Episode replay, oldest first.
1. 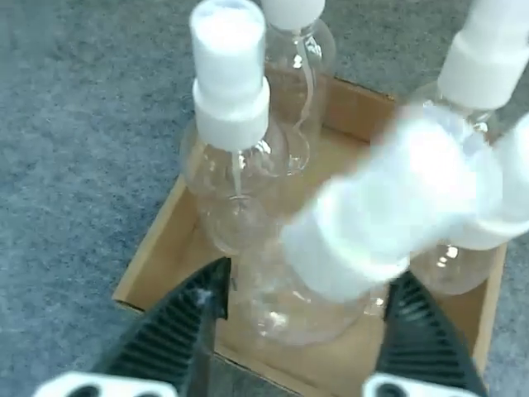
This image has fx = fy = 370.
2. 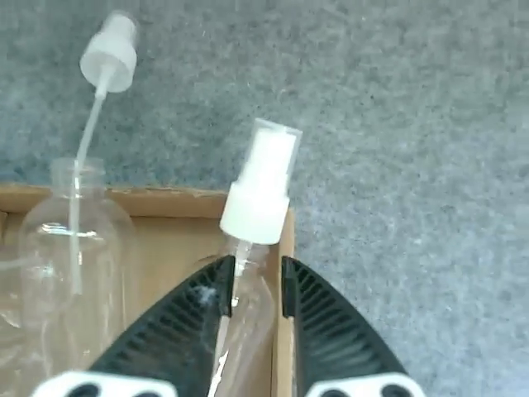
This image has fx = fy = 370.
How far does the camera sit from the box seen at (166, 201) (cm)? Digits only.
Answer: 16.3
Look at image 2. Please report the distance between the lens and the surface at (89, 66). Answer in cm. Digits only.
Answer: 18.7
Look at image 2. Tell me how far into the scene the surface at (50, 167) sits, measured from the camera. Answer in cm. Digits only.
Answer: 19.7
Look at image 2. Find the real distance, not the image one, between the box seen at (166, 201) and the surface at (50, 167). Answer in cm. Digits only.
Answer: 8.1
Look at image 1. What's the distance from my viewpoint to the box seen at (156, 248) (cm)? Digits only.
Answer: 17.1
